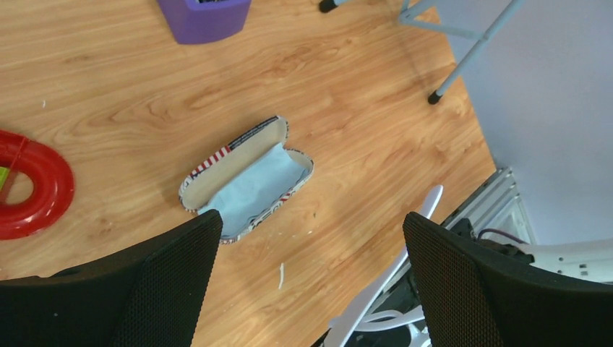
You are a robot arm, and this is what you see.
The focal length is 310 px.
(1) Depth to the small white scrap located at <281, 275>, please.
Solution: around 421 millimetres
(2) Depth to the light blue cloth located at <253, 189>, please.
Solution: around 398 millimetres
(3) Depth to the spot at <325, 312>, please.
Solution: around 451 millimetres
